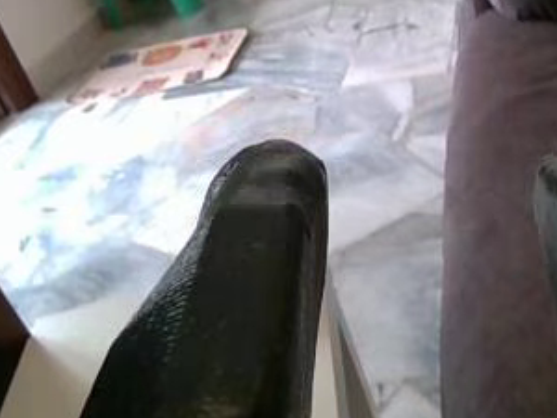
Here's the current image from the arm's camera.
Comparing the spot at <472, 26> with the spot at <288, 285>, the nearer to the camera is the spot at <288, 285>.
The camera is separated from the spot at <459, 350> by 39.1cm.
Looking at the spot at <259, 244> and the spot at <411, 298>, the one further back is the spot at <411, 298>.
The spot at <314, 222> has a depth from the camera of 8.4cm.
